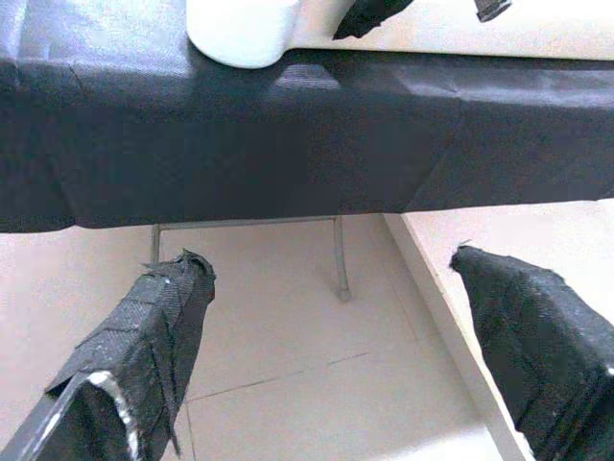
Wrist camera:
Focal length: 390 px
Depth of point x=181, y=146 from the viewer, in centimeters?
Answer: 25.5 cm.
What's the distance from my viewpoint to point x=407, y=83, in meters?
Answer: 0.269 m.
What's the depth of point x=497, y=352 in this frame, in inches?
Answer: 3.3 in.
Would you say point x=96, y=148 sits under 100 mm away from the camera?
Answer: Nope.
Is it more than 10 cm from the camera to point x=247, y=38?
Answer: Yep.
